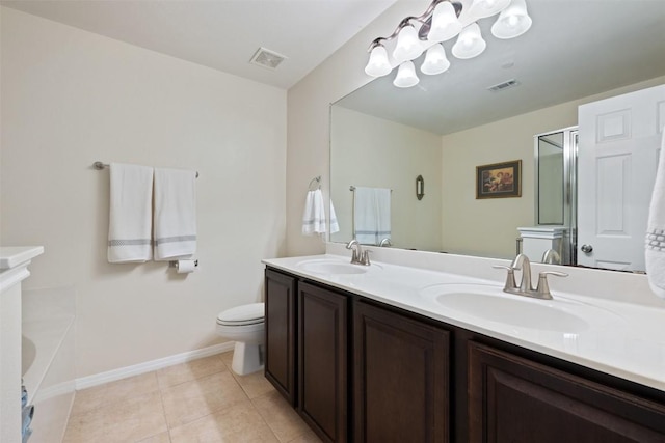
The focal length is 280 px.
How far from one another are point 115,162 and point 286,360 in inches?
71.0

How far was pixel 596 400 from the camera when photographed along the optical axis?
0.54 metres

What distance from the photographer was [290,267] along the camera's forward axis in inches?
62.7

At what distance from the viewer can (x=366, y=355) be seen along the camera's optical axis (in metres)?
1.07

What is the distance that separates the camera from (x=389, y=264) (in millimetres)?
1728

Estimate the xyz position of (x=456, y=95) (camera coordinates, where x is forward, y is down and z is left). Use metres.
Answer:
(1.46, -0.65, -0.65)

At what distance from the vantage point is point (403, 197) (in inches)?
68.6

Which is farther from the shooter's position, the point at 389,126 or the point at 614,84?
the point at 389,126

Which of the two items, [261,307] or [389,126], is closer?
[389,126]

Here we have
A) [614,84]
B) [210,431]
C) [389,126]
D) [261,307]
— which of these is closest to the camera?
[614,84]

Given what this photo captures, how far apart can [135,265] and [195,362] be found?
35.7 inches

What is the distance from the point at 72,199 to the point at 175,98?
1.03 meters

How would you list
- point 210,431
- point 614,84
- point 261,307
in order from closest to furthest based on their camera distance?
point 614,84 → point 210,431 → point 261,307

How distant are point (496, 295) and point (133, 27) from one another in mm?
2615

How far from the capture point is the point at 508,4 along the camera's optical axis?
1164 mm

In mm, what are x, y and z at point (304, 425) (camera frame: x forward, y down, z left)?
(1529, 1117, 150)

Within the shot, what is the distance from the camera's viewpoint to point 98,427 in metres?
1.51

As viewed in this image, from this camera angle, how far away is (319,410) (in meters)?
1.30

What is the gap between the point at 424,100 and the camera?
161 cm

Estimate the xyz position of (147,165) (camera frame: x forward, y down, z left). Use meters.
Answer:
(2.10, -0.42, 1.39)

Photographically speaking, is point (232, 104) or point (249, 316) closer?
point (249, 316)

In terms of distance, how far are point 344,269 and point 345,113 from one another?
116 centimetres

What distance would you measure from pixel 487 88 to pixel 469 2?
1.37ft
